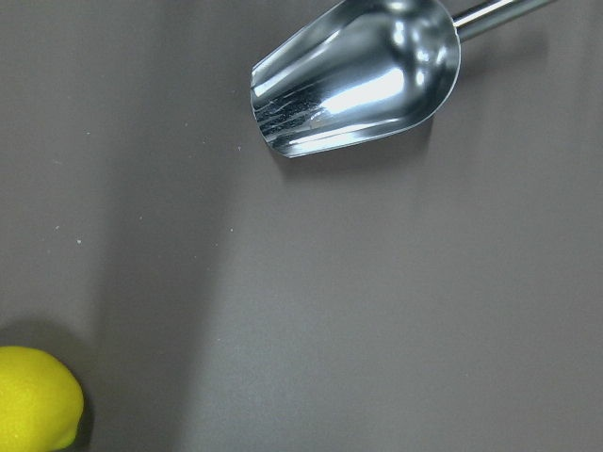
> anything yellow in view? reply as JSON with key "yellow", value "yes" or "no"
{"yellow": "yes"}
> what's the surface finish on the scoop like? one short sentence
It's smooth and shiny, with bright light reflections.
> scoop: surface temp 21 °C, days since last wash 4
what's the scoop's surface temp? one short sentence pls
The scoop's surface temp is 21 °C.
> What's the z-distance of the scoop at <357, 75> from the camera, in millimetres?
305
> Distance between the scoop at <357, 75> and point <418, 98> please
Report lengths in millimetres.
45
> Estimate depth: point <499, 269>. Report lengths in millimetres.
344
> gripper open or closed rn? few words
Can't tell, gripper not visible
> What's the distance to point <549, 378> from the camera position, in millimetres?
351
